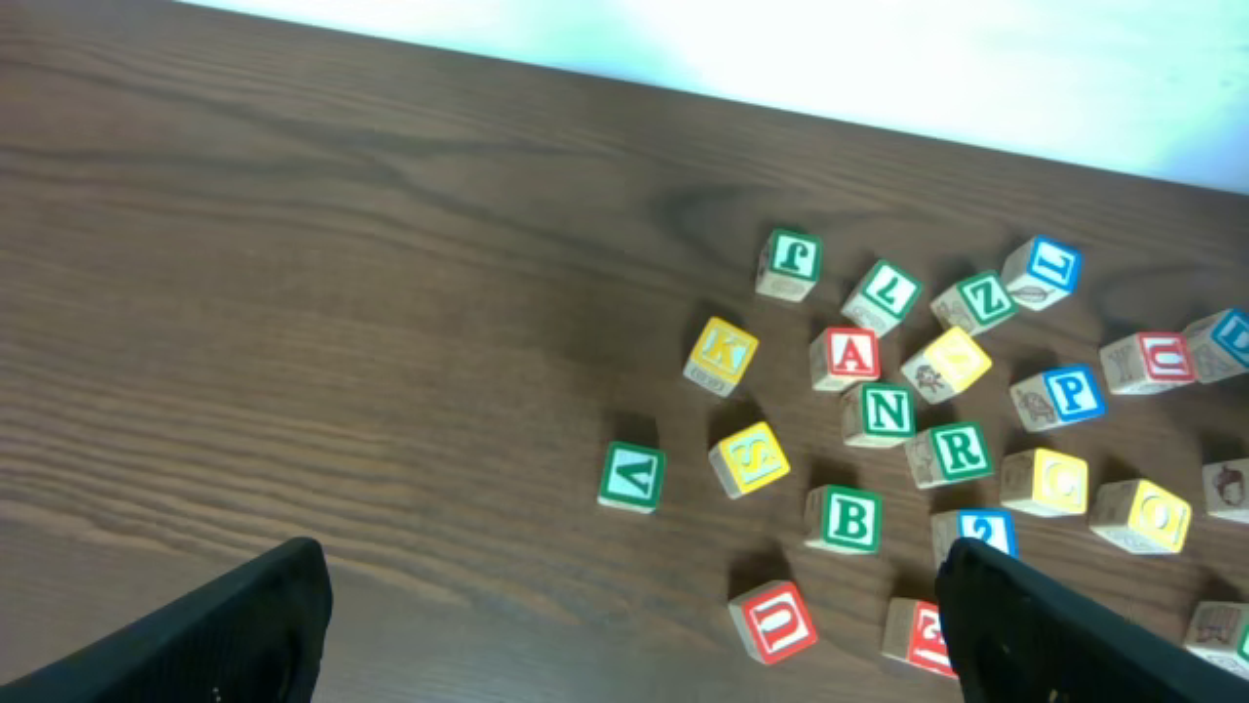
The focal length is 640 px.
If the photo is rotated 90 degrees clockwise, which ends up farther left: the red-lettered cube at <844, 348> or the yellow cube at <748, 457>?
the yellow cube

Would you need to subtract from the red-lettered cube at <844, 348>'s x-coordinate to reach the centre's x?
yes

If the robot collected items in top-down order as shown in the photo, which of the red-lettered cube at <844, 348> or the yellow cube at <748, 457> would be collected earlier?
the red-lettered cube

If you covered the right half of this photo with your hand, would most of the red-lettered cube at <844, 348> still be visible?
no

